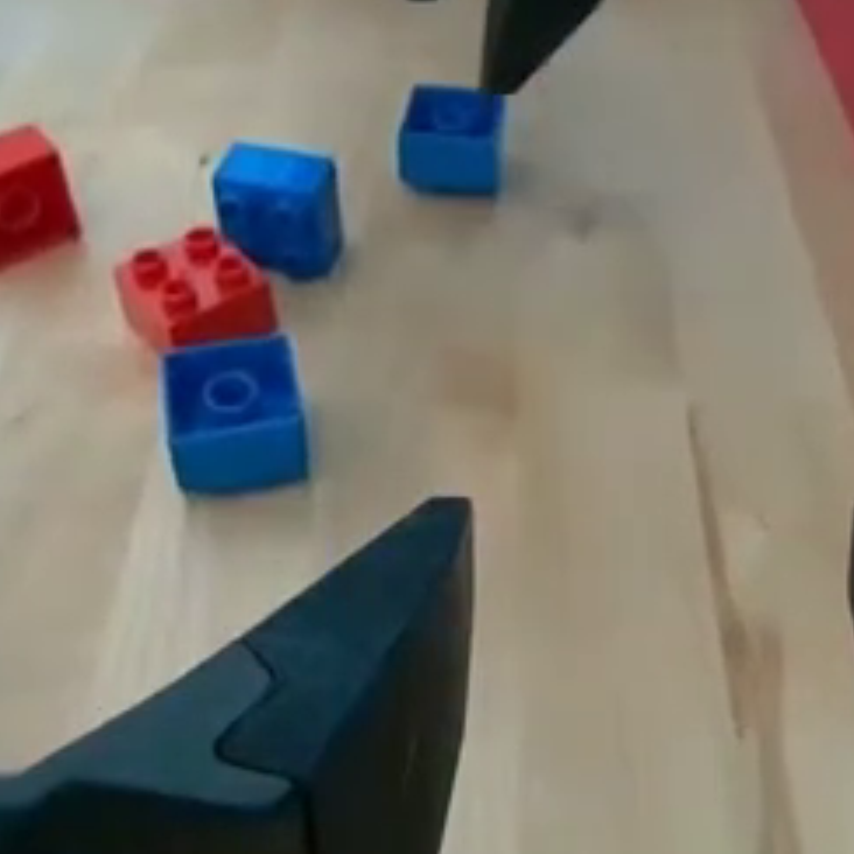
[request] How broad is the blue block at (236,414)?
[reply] The physical width of the blue block at (236,414) comes out to 3.2 centimetres.
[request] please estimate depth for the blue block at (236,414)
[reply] The estimated depth of the blue block at (236,414) from the camera is 27.4 centimetres.
